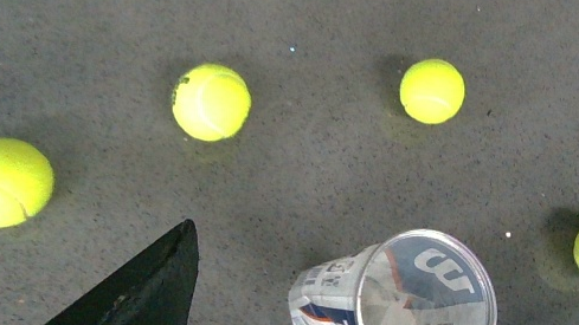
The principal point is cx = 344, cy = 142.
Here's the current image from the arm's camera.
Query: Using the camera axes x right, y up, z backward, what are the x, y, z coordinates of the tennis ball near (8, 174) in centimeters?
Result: (-23.8, -2.2, -33.3)
